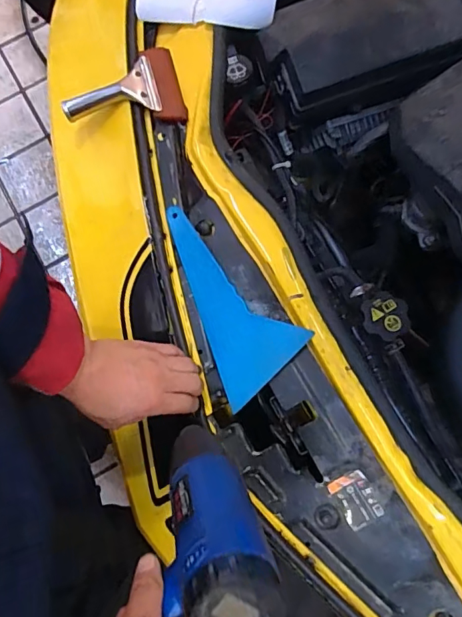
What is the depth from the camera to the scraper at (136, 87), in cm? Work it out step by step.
Opposite edges: (60, 105), (186, 107)
Physical span across the line of sight ≈ 18.3 cm
Span in pixels = √((186 − 60)² + (107 − 105)²) = 126 px
Focal length ≈ 480 px
Depth = focal length × physical span ÷ span in pixels = 480 × 18.3 ÷ 126 = 69.7 cm
